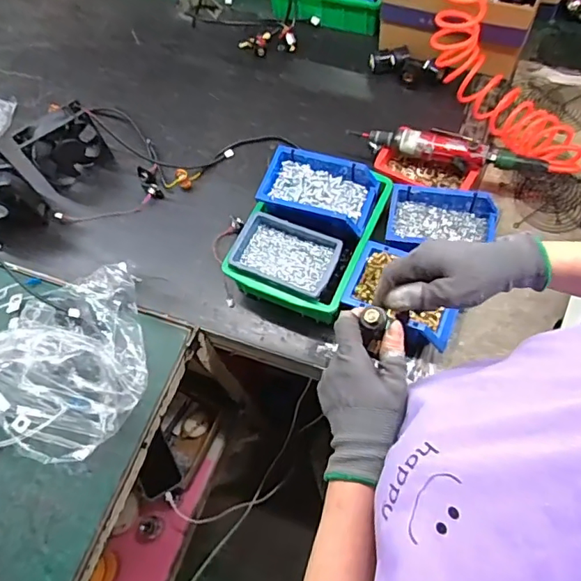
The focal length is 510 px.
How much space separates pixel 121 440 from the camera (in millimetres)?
691

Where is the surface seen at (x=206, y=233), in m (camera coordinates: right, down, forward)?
(-0.139, -0.094, 0.834)

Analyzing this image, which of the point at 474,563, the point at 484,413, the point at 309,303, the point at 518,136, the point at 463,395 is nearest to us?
the point at 474,563

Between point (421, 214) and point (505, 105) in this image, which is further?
point (505, 105)

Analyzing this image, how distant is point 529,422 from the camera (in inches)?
10.81

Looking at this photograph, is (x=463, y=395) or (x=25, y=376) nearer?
(x=463, y=395)

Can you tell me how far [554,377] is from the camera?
302 millimetres

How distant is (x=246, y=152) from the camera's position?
90.0 cm

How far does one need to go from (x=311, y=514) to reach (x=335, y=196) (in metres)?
0.890

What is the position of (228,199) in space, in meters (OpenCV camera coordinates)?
(-0.106, -0.154, 0.859)

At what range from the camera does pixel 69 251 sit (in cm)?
84.1

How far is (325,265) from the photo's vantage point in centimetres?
71.8

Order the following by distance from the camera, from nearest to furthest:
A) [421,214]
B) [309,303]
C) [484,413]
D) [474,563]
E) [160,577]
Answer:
[474,563] → [484,413] → [309,303] → [421,214] → [160,577]

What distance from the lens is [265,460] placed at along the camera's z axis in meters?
1.354

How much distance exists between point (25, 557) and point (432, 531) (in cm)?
61.0

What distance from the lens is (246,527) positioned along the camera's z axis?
128.9cm

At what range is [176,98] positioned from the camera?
0.964 metres

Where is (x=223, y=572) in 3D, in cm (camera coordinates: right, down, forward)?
(-16.6, 70.4, 126.3)

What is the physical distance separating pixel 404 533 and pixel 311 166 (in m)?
0.578

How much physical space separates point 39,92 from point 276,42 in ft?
1.592

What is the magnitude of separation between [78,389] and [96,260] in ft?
0.731

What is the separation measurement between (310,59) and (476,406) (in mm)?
829

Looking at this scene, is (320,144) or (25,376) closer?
(25,376)
